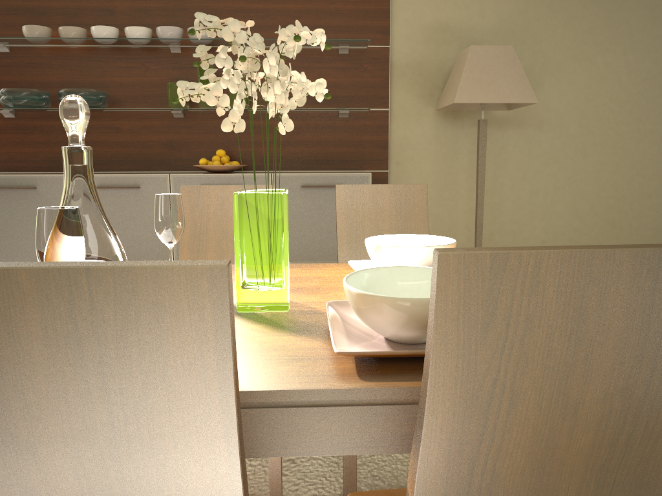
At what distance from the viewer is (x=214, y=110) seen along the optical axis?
3.61 metres

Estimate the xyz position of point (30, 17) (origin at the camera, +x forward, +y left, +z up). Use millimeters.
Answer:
(3627, 1904, 1458)

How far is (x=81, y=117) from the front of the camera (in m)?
1.02

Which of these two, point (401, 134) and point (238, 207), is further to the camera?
point (401, 134)

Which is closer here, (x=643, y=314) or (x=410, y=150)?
(x=643, y=314)

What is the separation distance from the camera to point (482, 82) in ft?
11.0

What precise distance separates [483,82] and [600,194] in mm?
1331

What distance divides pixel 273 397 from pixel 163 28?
321cm

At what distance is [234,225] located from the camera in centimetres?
116

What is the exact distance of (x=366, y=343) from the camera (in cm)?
96

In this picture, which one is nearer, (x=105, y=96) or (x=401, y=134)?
(x=105, y=96)

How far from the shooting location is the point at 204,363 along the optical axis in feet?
1.64

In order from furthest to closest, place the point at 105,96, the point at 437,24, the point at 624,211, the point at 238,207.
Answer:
the point at 624,211 → the point at 437,24 → the point at 105,96 → the point at 238,207

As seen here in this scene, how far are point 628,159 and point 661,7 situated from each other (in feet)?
3.35

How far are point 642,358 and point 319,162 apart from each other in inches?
132

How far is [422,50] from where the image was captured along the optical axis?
3811mm

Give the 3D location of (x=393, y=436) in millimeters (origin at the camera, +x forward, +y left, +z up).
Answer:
(813, -88, -267)

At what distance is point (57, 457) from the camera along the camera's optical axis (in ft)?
1.75

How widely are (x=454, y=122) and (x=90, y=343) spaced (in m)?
3.68

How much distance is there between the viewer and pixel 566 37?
12.6 feet

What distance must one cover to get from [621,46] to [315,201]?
234cm

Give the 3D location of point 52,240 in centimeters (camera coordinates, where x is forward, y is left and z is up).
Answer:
(91, 44, 1)

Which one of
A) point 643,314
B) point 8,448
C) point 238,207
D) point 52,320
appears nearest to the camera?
point 52,320
